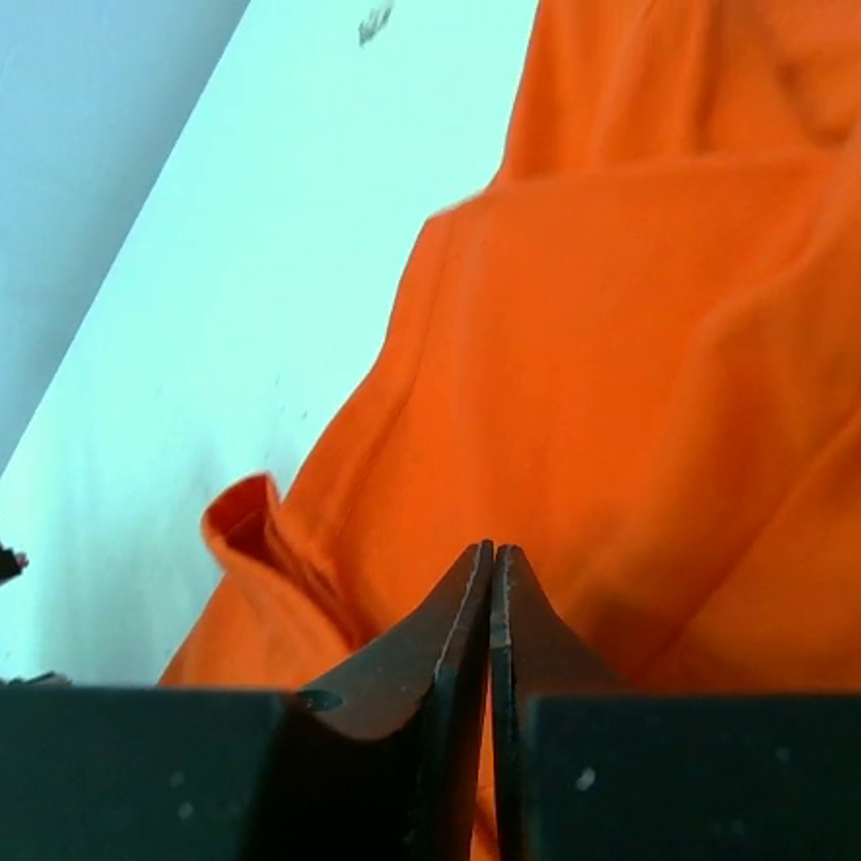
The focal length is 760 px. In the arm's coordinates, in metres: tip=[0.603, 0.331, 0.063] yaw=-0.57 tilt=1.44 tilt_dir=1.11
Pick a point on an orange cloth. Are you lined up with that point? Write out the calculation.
Orange cloth: pixel (772, 344)
Going straight down, the gripper lands at: (558, 591)
Offset right in the picture ≈ 0.058 m
Offset up in the picture ≈ 0.028 m
Picture right, in the arm's axes = (cos(yaw), sin(yaw)) = (cos(-0.57), sin(-0.57)) = (0.842, -0.540)
Picture up, in the arm's axes = (-sin(yaw), cos(yaw)) = (0.540, 0.842)
Move = offset right × picture right + offset up × picture up = 0.058 × (0.842, -0.540) + 0.028 × (0.540, 0.842) = (0.064, -0.008) m
New position = tip + move = (0.603, 0.331) + (0.064, -0.008) = (0.667, 0.323) m
Length of the move = √(0.064² + (-0.008)²) = 0.064 m
Lined up (within 0.02 m)? 0.064 ≥ 0.02, so no
